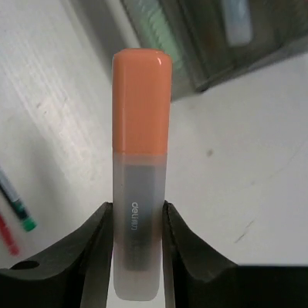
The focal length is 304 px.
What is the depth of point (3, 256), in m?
0.261
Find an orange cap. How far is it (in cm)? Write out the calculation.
Location: (141, 106)
Endpoints: (142, 48), (142, 154)
Size in the image = 154 - 48 = 106 px
Physical size: about 4.1 cm
Distance from the camera = focal length * physical size / size in the image = 304 * 4.1 / 106 = 11.8 cm
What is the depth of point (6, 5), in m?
0.255
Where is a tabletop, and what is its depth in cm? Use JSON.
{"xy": [44, 79], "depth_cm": 26.9}
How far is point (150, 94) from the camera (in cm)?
12.0
